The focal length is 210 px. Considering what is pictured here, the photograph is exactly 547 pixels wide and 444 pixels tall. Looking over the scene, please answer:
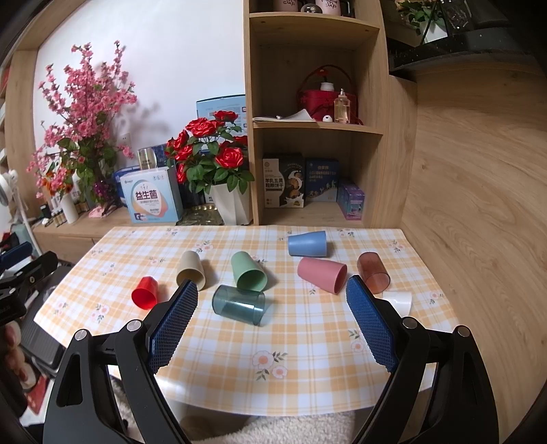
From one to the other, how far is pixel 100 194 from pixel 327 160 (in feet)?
4.296

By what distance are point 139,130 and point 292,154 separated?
2.836ft

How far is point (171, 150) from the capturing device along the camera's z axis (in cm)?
70.5

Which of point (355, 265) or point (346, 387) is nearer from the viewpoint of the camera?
point (346, 387)

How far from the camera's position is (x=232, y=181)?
0.623 metres

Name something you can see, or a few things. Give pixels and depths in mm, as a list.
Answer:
- teal cup (238, 305): 377 mm

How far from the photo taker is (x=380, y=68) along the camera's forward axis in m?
0.464

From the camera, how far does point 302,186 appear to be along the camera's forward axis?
885mm

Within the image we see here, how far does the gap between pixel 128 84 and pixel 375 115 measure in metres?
1.259

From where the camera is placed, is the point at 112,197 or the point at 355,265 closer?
the point at 355,265

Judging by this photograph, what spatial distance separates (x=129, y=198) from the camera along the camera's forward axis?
2.663 ft

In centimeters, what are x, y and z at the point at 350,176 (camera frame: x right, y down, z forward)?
(37.9, -24.0, 93.8)

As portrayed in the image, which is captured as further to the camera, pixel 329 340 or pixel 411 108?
pixel 411 108

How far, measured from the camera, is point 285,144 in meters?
0.932

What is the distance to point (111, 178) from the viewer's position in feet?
3.177

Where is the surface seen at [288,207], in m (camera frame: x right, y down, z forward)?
(0.080, -0.084, 0.936)

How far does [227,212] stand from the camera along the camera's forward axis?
2.486 ft

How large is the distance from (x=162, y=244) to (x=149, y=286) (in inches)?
10.84
